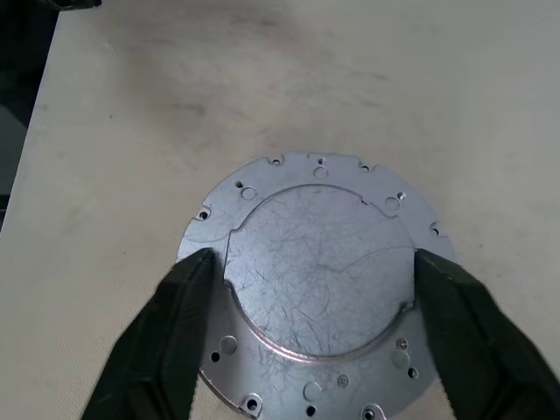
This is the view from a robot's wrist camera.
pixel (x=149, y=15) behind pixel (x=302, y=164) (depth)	0.102 metres
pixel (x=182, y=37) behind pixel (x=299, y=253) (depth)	0.109 metres
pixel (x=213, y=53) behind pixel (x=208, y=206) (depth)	0.093 metres
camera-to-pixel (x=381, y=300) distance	0.096 metres
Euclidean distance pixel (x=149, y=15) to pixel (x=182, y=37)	0.031 metres
